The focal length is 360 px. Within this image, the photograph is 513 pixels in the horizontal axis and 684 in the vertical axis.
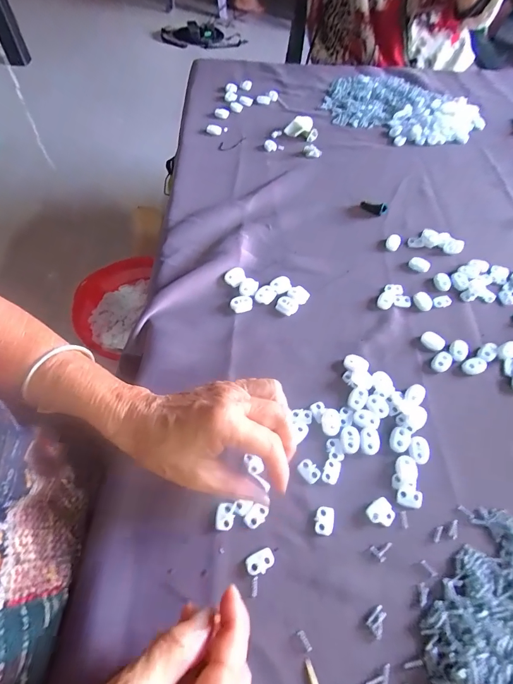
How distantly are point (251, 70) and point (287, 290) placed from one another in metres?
0.541

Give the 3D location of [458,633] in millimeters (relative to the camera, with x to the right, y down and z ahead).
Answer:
(133, 192, 237)

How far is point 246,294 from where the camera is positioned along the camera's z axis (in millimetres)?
388

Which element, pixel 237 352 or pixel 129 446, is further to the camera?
pixel 237 352

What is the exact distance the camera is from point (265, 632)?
0.240 meters

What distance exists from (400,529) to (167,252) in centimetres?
35.7

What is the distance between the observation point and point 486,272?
415 millimetres

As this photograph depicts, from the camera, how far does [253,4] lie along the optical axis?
191.0 cm

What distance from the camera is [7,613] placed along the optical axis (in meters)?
0.216

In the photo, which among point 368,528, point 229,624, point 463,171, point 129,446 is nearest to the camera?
point 229,624

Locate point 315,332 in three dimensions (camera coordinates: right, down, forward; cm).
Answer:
(6.1, -1.0, 37.1)

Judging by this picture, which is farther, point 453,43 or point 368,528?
point 453,43

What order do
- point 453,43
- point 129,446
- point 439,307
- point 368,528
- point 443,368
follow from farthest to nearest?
point 453,43 → point 439,307 → point 443,368 → point 368,528 → point 129,446

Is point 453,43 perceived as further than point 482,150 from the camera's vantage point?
Yes

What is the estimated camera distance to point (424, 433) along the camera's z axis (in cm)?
31.2

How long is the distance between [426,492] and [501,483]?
0.205 feet

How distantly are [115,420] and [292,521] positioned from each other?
0.153 m

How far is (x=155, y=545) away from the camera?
268 mm

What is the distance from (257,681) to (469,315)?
0.368 meters

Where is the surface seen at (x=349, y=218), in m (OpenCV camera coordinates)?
(0.120, -0.160, 0.466)

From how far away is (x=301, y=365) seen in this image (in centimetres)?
35.1

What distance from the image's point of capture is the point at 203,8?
200.4 cm

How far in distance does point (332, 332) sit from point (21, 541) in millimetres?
305
